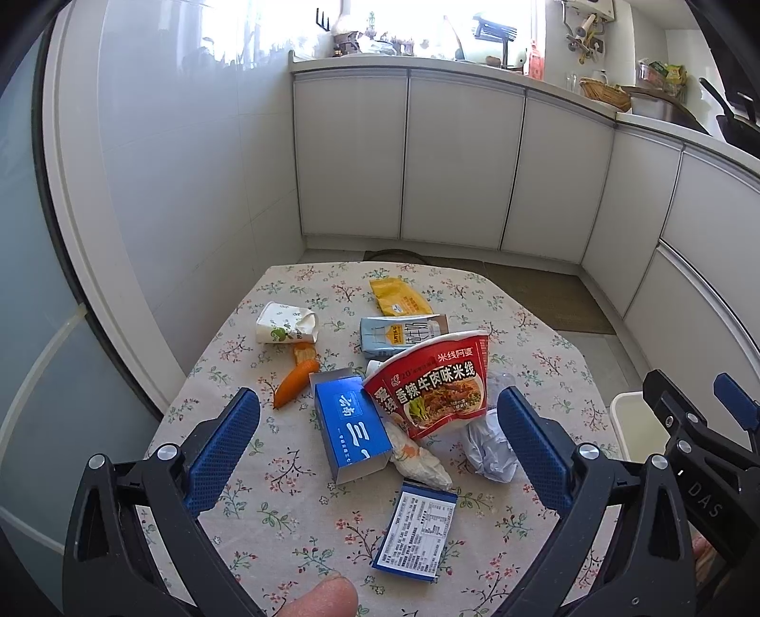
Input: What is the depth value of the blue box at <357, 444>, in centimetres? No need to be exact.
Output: Approximately 26 cm.
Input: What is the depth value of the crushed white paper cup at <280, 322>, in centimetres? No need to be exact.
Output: Approximately 40 cm.
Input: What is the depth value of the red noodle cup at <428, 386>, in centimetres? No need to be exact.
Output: Approximately 27 cm.
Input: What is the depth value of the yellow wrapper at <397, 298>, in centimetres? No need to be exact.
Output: Approximately 48 cm.
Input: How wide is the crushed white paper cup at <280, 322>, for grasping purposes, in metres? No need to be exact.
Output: Approximately 0.09 m.
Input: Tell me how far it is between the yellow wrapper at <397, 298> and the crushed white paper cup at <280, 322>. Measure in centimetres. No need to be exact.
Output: Approximately 19 cm.
